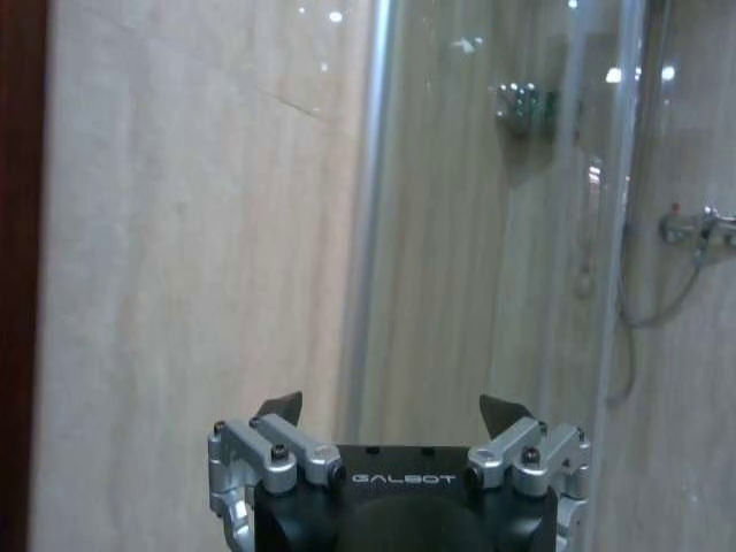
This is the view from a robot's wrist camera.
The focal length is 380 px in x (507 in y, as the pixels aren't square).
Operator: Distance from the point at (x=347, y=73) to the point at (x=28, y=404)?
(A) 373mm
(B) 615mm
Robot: B
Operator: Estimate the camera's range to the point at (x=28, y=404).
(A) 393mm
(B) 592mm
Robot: A
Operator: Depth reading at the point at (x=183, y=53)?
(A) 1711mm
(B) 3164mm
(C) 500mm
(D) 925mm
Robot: C
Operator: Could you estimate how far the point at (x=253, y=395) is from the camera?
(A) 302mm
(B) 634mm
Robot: B
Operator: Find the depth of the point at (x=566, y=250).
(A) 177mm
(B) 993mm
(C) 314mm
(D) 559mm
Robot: D
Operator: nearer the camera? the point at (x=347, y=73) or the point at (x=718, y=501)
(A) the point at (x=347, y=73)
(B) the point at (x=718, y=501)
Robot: A
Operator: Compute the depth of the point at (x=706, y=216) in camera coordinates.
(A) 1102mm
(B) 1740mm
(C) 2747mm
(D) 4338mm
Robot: A
